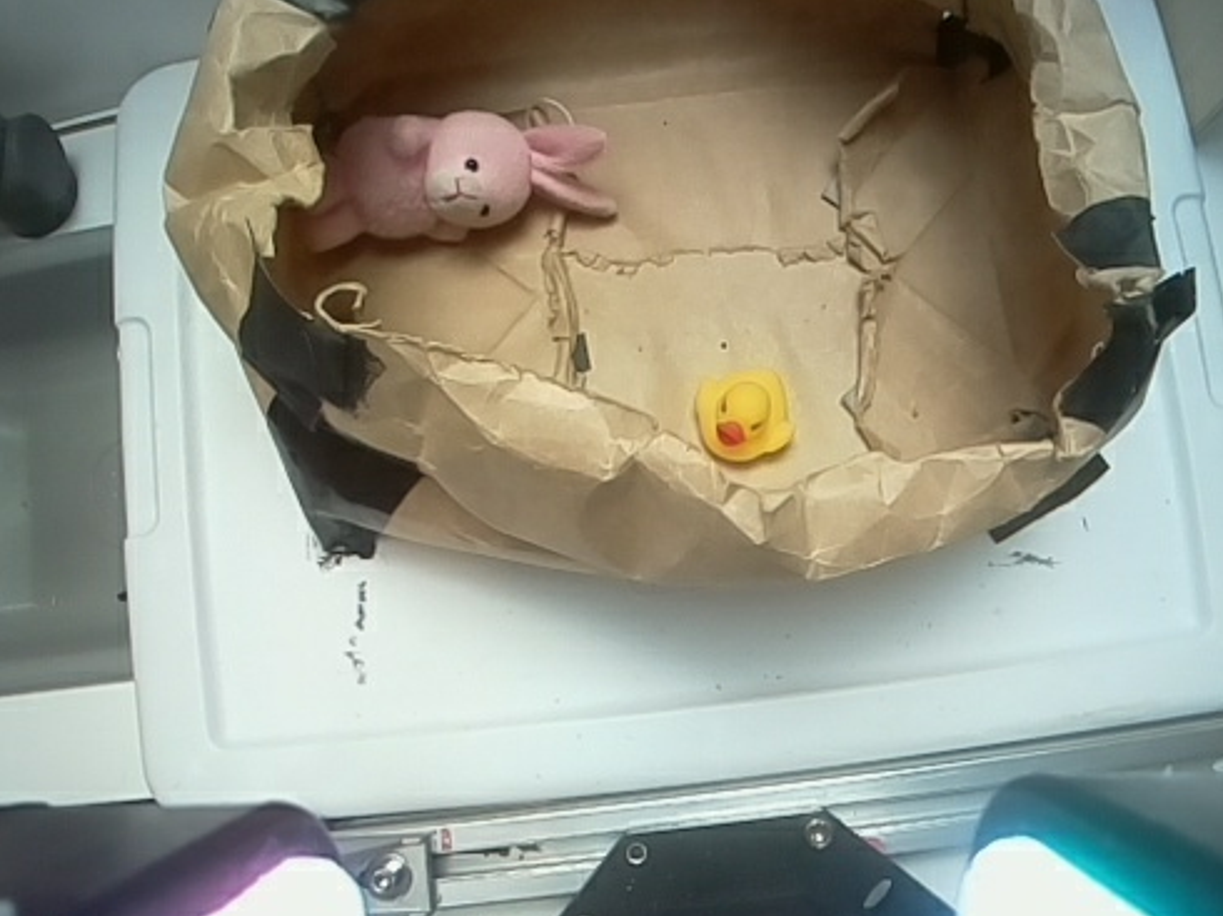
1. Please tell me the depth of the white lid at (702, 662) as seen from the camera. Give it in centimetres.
28.6cm
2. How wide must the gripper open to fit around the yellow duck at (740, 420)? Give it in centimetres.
3.2cm
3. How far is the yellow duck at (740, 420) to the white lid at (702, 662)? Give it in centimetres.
8.4cm
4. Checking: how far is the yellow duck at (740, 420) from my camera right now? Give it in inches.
10.8in
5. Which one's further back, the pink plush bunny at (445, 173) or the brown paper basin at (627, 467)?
the pink plush bunny
